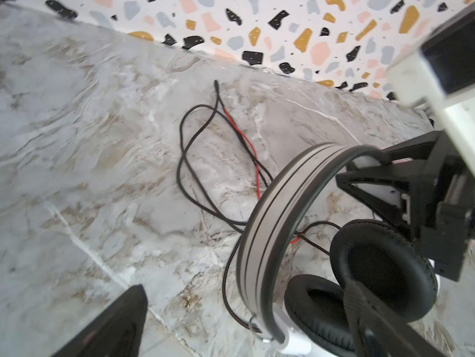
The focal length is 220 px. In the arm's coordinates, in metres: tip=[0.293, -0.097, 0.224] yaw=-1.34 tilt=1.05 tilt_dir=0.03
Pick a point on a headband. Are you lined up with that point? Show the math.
Headband: at (263, 238)
Going straight down, the gripper lands at: (188, 312)
Error right in the picture ≈ 0.024 m
Error up in the picture ≈ 0.036 m
Picture right, in the arm's axes = (cos(yaw), sin(yaw)) = (cos(-1.34), sin(-1.34)) = (0.229, -0.973)
Picture up, in the arm's axes = (-sin(yaw), cos(yaw)) = (0.973, 0.229)
Move = error right × picture right + error up × picture up = 0.024 × (0.229, -0.973) + 0.036 × (0.973, 0.229) = (0.041, -0.015) m
Target = tip + move = (0.293, -0.097) + (0.041, -0.015) = (0.334, -0.112) m
Length of the move = √(0.041² + (-0.015)²) = 0.044 m
Lined up (within 0.02 m)? 0.044 ≥ 0.02, so no
